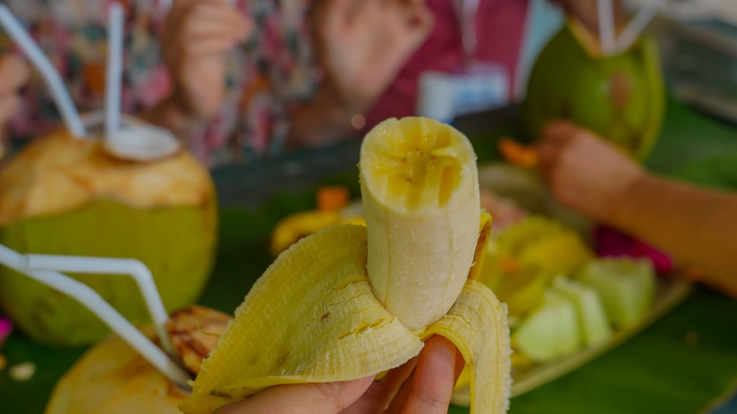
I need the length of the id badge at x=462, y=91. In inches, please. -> 5.4 inches
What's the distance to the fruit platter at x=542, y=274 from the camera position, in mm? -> 816 millimeters
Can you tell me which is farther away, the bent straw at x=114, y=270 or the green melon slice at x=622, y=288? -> The green melon slice
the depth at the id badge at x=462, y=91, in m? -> 1.431 meters
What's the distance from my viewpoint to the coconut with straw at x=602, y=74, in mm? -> 1011 millimeters
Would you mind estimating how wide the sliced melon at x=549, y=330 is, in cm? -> 4.7 centimeters
